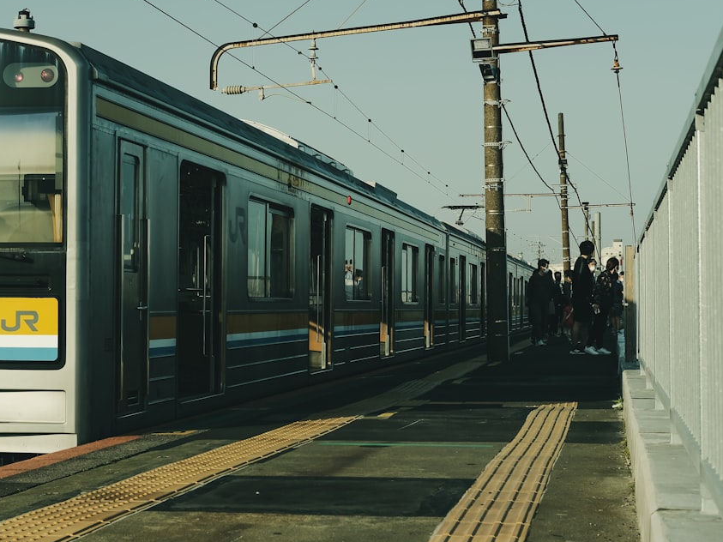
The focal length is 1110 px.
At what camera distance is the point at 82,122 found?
7.39 m

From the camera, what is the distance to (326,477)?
636 cm

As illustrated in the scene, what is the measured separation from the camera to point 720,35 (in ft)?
9.50

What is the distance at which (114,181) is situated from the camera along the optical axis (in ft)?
25.8

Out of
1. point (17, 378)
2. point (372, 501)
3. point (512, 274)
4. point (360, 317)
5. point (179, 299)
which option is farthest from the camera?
point (512, 274)

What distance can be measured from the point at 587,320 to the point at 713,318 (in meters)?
14.9

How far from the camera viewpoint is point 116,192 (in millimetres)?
7904

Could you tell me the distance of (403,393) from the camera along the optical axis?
11.7 meters

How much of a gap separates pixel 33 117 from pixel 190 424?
9.30 ft

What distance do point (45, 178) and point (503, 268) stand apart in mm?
12087

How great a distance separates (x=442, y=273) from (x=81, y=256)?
15.8m

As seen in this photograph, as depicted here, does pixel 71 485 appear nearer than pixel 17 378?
Yes

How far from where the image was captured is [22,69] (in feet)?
24.6

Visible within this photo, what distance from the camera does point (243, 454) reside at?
724 cm

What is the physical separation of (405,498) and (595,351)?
44.5ft

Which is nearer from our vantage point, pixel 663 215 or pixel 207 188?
pixel 663 215

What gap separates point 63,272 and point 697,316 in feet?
15.2

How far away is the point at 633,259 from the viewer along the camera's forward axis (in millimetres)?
12631

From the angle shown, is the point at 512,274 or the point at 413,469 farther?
the point at 512,274

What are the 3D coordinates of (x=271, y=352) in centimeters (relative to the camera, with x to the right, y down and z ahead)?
(-93, 84, 1141)

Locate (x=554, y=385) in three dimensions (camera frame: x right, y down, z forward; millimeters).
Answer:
(2202, 1307, 12723)

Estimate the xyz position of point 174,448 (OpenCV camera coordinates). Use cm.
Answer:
(-127, 120, 751)

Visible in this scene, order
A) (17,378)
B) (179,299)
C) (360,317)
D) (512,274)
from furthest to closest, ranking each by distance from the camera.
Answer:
(512,274)
(360,317)
(179,299)
(17,378)
